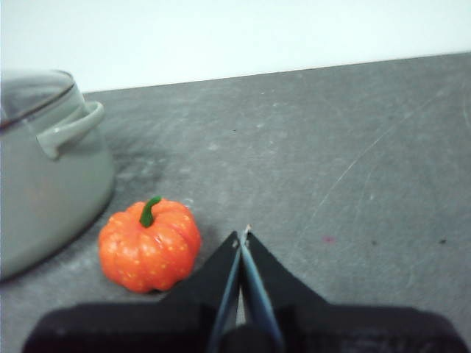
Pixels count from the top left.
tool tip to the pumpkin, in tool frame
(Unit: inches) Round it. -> Travel 3 inches to the left, 3 inches down and 4 inches forward.
